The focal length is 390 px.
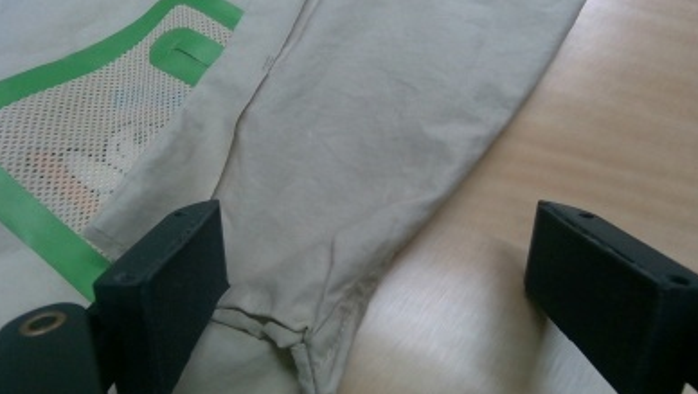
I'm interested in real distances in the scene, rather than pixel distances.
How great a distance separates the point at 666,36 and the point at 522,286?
0.395 feet

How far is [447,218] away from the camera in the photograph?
0.11 metres

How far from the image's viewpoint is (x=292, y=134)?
108 mm

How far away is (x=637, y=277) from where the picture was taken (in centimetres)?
6.2

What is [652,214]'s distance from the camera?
114 millimetres

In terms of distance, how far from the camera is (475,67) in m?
0.12

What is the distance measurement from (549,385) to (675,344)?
0.04m

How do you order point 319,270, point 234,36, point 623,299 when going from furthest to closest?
point 234,36 > point 319,270 > point 623,299

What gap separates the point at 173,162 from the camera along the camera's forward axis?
0.333 feet

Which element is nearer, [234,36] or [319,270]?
[319,270]

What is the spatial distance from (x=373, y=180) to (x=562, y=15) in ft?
0.32

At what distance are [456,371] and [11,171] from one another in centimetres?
12.8

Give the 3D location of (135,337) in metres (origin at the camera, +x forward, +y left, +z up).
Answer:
(0.059, 0.033, -0.022)

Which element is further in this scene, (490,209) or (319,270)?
(490,209)

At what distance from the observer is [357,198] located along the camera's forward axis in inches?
3.92

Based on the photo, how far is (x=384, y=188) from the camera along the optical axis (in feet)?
0.33

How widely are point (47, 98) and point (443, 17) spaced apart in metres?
0.13

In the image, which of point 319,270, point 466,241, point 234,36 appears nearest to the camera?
point 319,270

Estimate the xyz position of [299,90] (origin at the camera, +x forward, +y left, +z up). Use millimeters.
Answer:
(115, 15, 31)

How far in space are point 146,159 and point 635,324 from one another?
0.11m

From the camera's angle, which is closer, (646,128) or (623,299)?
(623,299)

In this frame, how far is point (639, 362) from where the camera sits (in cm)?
6.2

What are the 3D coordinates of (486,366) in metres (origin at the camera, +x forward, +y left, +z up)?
(0.096, -0.034, -0.042)
